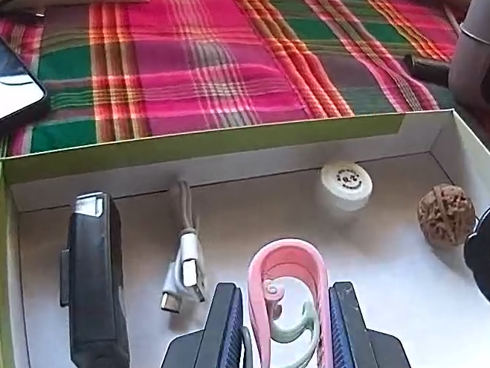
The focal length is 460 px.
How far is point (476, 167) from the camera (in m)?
0.24
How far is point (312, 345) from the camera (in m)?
0.12
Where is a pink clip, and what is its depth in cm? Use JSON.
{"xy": [289, 257], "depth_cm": 12.5}
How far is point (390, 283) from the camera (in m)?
0.21
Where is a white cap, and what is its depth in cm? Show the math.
Pixel: (347, 186)
Edge pixels: (320, 186), (372, 186)
Size in pixels = 372 - 320 = 52 px
True size ≈ 2.6 cm
Depth = focal length * true size / size in pixels = 460 * 2.6 / 52 = 23.0 cm
